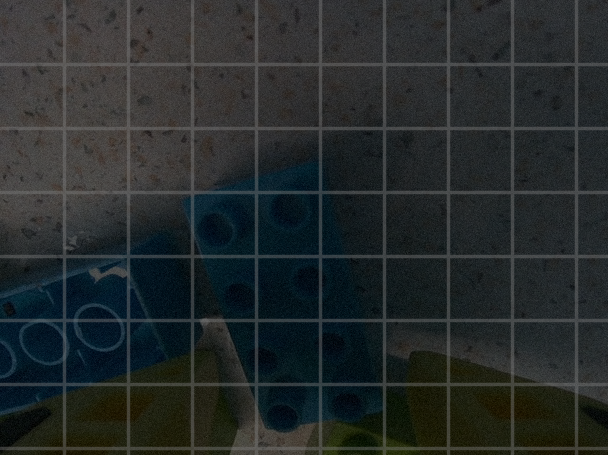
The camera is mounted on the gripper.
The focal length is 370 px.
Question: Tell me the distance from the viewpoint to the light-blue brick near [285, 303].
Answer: 8.5 cm.

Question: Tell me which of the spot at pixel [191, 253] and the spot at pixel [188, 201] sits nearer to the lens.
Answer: The spot at pixel [188, 201].

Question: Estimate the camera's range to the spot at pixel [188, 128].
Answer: 9.6 cm.

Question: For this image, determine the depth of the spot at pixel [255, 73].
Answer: 9.1 cm.

